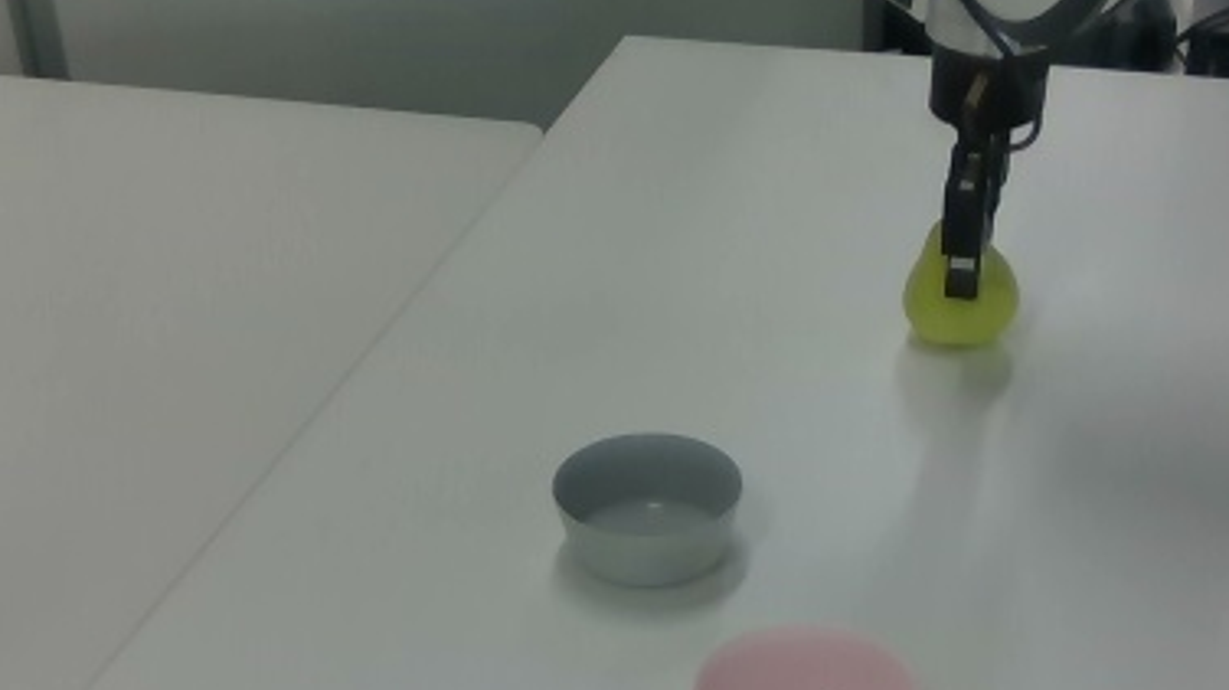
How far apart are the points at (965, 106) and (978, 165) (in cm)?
4.0
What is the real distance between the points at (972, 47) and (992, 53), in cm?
1.9
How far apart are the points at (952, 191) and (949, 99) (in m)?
0.059
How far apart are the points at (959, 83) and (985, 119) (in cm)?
2.9
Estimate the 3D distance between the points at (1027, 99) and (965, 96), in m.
0.040
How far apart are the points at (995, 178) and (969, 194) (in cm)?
4.6
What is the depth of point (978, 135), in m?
1.297
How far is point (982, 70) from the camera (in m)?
1.295
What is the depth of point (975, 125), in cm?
129.3
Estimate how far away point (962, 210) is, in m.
1.304
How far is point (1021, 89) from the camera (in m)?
1.279
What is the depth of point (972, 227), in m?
1.310
